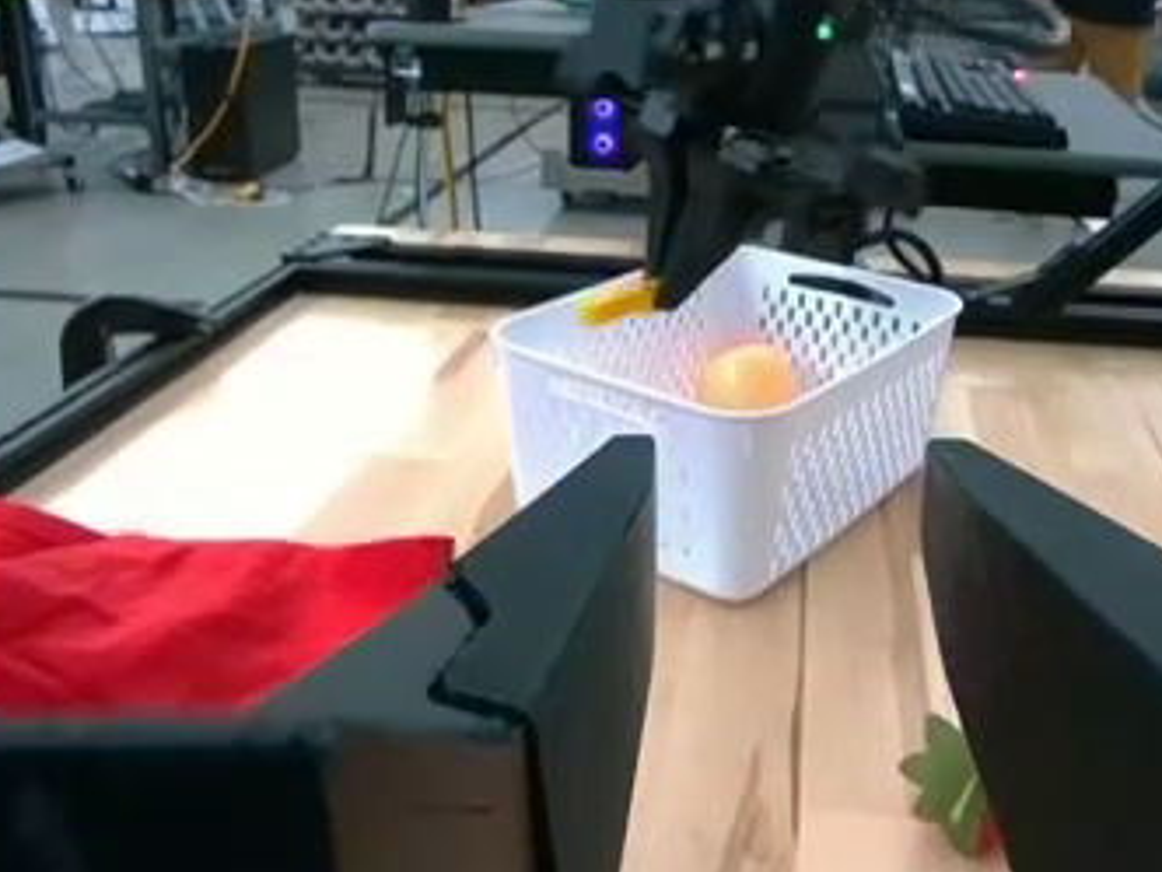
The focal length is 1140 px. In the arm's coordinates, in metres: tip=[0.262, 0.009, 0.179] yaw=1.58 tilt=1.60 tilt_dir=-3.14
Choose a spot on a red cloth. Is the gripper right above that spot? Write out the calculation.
Red cloth: pixel (5, 611)
Where the gripper would land: below the image
Error right in the image ≈ -0.219 m
Error up in the image ≈ 0.202 m
Image right, in the arm's axes = (cos(yaw), sin(yaw)) = (cos(1.58), sin(1.58)) = (-0.009, 1.000)
Image up, in the arm's axes = (-sin(yaw), cos(yaw)) = (-1.000, -0.009)
Move = error right × image right + error up × image up = -0.219 × (-0.009, 1.000) + 0.202 × (-1.000, -0.009) = (-0.200, -0.221) m
Target = tip + move = (0.262, 0.009) + (-0.200, -0.221) = (0.062, -0.212) m
Distance to move = √((-0.200)² + (-0.221)²) = 0.298 m
Lined up (within 0.02 m)? 0.298 ≥ 0.02, so no
